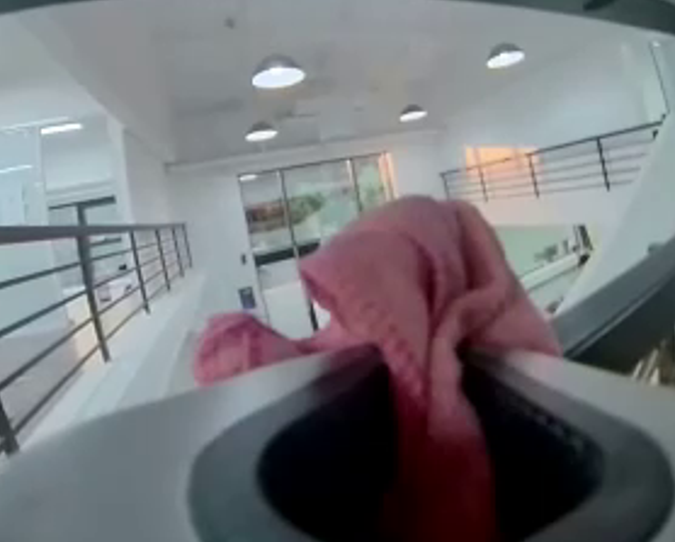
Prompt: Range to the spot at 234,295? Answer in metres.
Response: Roughly 6.809 metres from the viewpoint.

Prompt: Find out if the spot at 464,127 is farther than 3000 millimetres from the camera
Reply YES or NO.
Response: YES

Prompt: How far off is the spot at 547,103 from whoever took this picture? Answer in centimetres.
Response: About 462.9 centimetres.

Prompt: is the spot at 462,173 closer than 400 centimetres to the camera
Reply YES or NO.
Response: NO

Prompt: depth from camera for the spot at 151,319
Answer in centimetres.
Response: Looks like 322.5 centimetres.

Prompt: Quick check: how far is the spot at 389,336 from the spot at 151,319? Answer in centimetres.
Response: 354.7 centimetres

